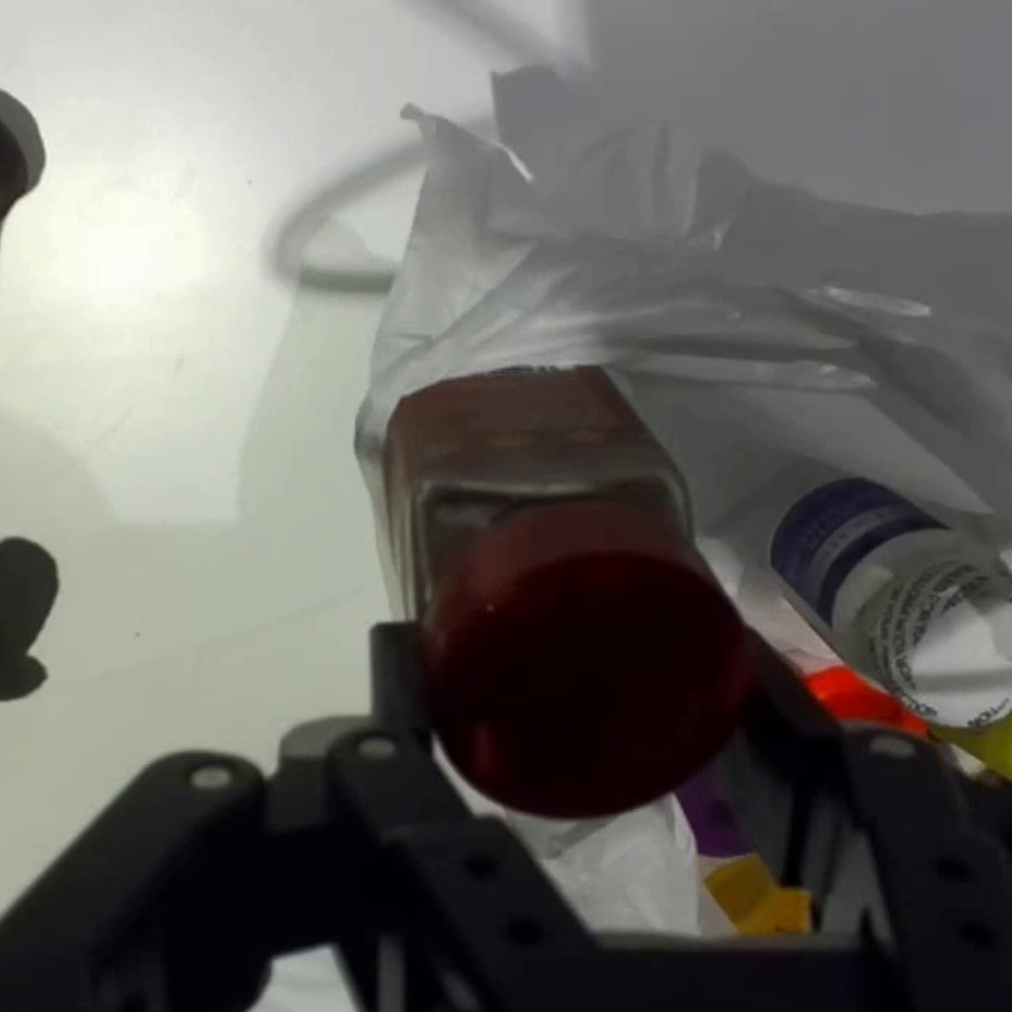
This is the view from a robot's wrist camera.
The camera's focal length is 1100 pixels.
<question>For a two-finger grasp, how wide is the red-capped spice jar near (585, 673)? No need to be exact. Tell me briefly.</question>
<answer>Approximately 4 centimeters.</answer>
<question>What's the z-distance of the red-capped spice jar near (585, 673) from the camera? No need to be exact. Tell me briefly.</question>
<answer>15 centimeters from the camera.</answer>
